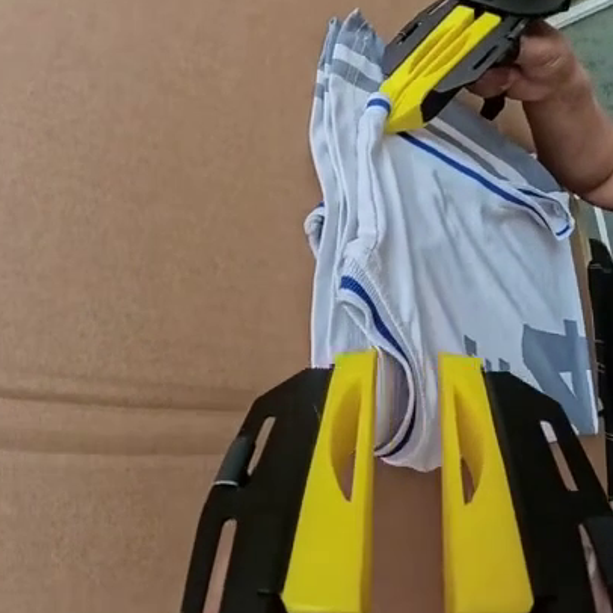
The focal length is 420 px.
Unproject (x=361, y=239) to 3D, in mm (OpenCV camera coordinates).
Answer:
(36, -45, 281)

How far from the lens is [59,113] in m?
0.214

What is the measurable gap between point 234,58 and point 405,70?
14.2cm

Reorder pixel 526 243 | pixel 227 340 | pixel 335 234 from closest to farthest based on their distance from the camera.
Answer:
pixel 227 340 → pixel 335 234 → pixel 526 243

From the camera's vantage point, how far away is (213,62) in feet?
0.944

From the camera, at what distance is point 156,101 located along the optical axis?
253 millimetres

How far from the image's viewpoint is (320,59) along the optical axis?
1.173 ft

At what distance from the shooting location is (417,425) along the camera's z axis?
0.822 ft

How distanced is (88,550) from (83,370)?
0.279ft

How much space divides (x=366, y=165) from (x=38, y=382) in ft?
0.854

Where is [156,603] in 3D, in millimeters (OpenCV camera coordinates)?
(-83, 144, 177)

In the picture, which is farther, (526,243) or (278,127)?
(526,243)

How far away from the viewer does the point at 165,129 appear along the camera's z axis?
25.3 centimetres

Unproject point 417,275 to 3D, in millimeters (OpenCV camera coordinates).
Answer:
(86, -25, 324)

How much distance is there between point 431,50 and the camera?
32.0cm

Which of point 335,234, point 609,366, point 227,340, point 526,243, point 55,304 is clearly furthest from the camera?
point 609,366

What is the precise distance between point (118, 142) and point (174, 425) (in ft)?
0.532

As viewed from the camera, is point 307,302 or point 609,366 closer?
point 307,302

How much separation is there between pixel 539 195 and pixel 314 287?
39.7cm

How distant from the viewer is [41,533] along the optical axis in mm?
160

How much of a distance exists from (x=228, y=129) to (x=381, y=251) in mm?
136

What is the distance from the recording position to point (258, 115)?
0.988 ft

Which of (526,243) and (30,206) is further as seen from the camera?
(526,243)
